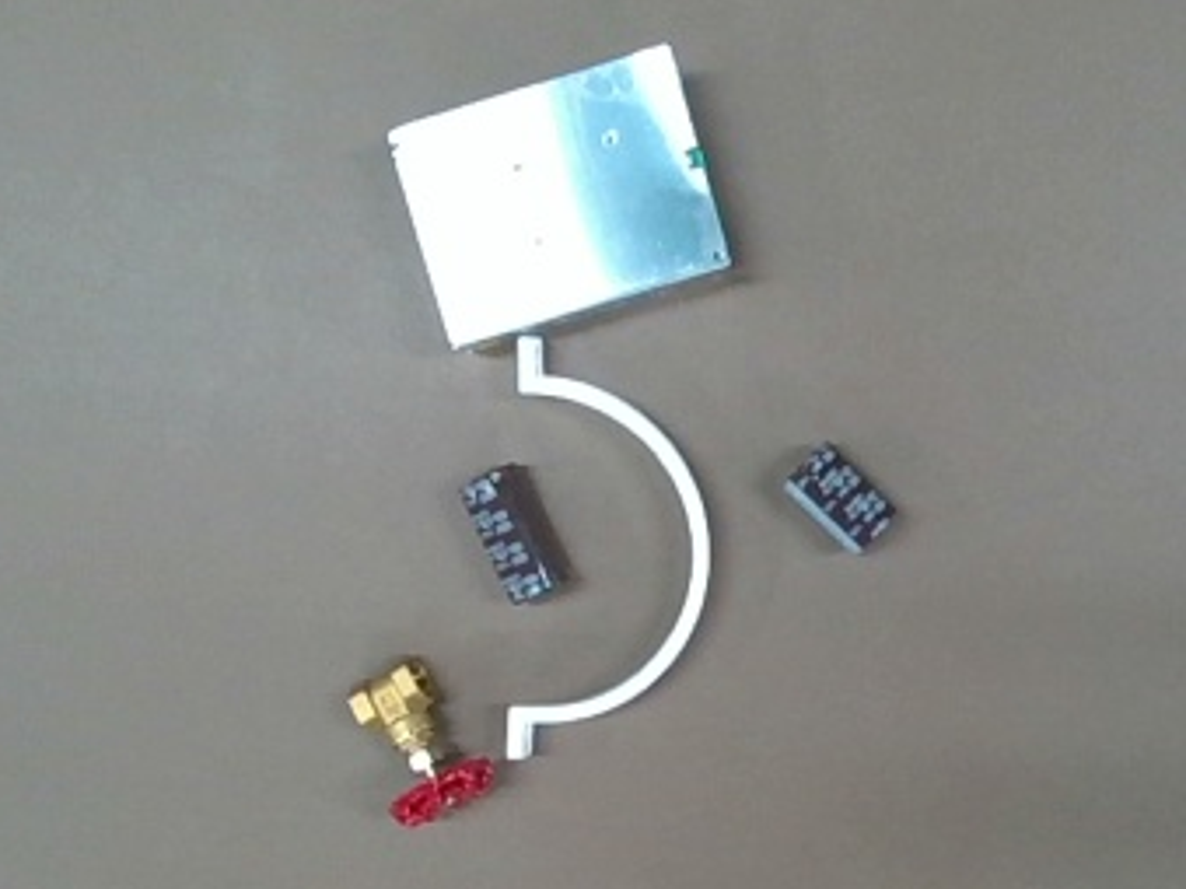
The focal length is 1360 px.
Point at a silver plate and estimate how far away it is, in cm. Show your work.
Pixel: (561, 194)
Edges: (422, 242), (702, 155)
Span in pixels = sqrt((702 - 422)^2 + (242 - 155)^2) = 293 px
Real span: about 12.9 cm
Distance from the camera = focal length * real span / span in pixels = 1360 * 12.9 / 293 = 59.9 cm
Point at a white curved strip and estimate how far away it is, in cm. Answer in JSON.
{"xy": [537, 383], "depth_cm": 62.4}
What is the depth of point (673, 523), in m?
0.650
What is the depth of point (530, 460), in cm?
64.9
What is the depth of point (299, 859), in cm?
67.8
